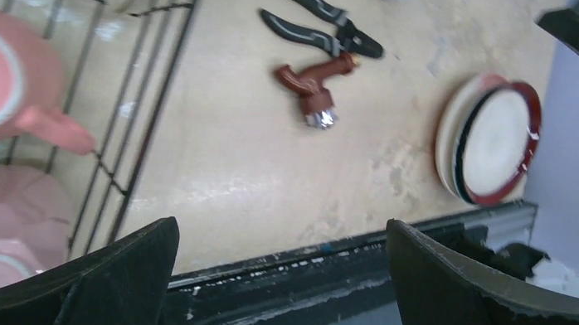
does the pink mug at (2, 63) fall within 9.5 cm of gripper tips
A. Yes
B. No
B.
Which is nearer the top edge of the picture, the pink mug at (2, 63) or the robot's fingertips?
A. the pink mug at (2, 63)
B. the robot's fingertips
A.
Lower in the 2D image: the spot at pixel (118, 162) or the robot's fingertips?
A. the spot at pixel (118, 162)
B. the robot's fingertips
B.
